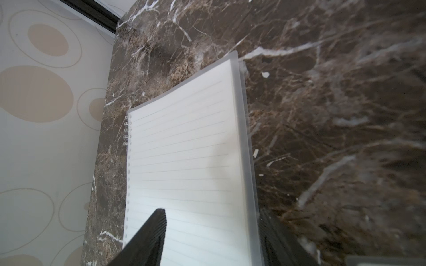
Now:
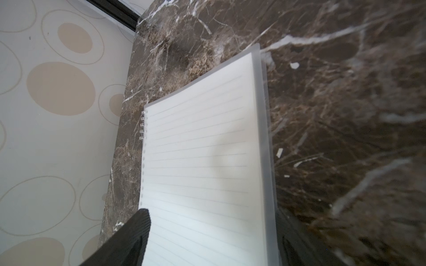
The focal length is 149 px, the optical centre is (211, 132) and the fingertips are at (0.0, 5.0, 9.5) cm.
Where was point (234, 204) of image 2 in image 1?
[219, 203]
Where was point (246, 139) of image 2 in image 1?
[228, 141]
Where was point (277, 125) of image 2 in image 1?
[252, 129]
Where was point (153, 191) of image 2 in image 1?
[139, 196]
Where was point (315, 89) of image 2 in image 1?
[283, 96]
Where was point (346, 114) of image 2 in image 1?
[307, 119]
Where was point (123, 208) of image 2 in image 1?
[107, 216]
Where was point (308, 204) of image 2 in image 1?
[279, 199]
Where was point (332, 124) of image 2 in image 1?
[296, 127]
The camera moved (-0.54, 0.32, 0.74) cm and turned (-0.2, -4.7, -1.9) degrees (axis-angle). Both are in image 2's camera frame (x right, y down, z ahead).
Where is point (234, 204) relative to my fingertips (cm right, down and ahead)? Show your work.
Match in image 1: (219, 203)
Lens distortion: small
With the camera's turn undone = (219, 203) rotated by (0.2, 4.7, 1.9) degrees = (229, 203)
Shift in x = 229 − 234 = -5 px, too small to triangulate
Depth ≈ 11.7 cm
Right of the camera ≈ 1.8 cm
Down from the camera ≈ 5.3 cm
Offset = (right, down, depth) − fingertips = (1.8, 5.3, 11.7) − (0.0, 5.0, 9.5) = (1.8, 0.3, 2.2) cm
Between the fingers? no
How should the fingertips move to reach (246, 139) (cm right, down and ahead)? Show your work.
Match in image 1: (228, 141)
Lens distortion: small
With the camera's turn undone = (228, 141) rotated by (0.2, 4.7, 1.9) degrees = (240, 141)
Shift in x = 240 − 246 = -6 px, too small to triangulate
Depth ≈ 12.0 cm
Right of the camera = (x − centre x) × depth / focal length = (246 − 211) × 12.0 / 149 = 2.8 cm
Down from the camera = (y − centre y) × depth / focal length = (139 − 132) × 12.0 / 149 = 0.6 cm
Offset = (right, down, depth) − fingertips = (2.8, 0.6, 12.0) − (0.0, 5.0, 9.5) = (2.8, -4.4, 2.5) cm
Between the fingers? no
